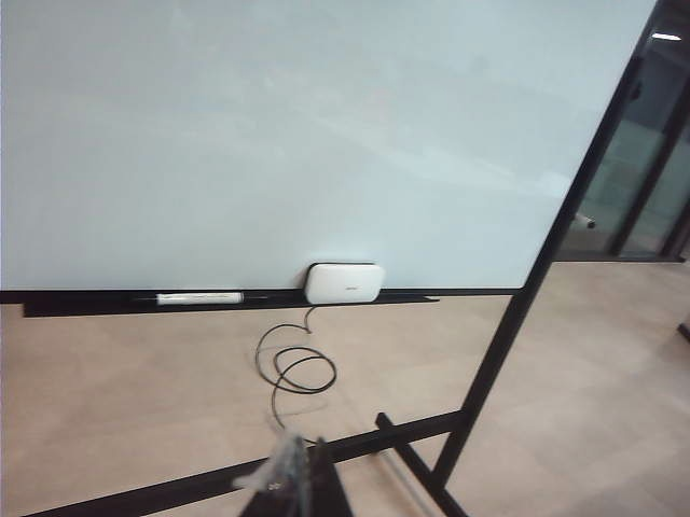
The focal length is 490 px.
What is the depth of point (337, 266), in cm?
71.8
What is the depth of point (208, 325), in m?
1.819
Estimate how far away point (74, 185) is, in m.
0.509
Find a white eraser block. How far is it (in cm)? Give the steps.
Location: (331, 282)
Endpoints: (345, 264), (345, 303)
Apparent size = 303 - 264 = 39 px
Physical size ~ 6.2 cm
Depth = focal length * physical size / apparent size = 490 * 6.2 / 39 = 77.9 cm
